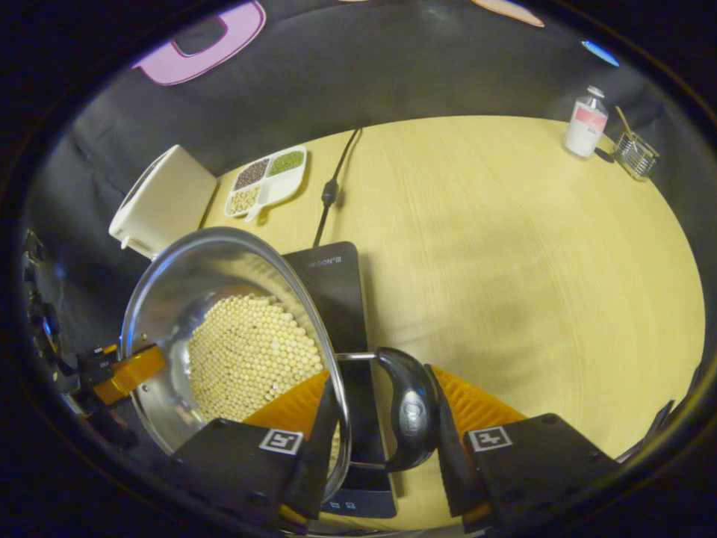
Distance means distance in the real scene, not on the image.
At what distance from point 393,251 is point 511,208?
16.4 cm

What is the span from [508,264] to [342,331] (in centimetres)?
18.8

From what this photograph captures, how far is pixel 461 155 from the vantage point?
0.30m

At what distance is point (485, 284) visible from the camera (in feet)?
0.72

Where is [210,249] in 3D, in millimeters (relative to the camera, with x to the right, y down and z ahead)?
(-124, -19, 174)

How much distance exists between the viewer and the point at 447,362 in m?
0.20

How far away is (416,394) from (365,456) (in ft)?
0.34

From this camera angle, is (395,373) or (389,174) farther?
(389,174)

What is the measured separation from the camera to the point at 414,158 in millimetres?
323

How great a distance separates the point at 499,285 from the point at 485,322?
46 millimetres

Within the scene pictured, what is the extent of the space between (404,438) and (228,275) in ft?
0.65

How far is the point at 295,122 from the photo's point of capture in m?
0.36

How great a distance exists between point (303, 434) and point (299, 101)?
48.0 cm

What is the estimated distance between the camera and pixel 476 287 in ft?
0.73

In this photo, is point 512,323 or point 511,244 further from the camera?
point 511,244

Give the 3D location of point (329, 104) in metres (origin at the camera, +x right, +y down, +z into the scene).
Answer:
(-0.060, -0.331, 0.332)

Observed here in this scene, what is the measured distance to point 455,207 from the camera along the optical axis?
269mm

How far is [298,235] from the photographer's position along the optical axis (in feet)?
1.00

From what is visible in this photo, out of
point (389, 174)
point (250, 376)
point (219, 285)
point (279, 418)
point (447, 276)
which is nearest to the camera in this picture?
point (279, 418)

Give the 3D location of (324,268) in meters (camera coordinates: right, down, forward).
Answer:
(-0.030, 0.000, 0.207)

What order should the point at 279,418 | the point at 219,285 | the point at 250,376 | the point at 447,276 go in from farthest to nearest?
the point at 447,276
the point at 219,285
the point at 250,376
the point at 279,418

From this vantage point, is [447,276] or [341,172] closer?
[447,276]

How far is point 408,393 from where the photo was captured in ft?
0.32
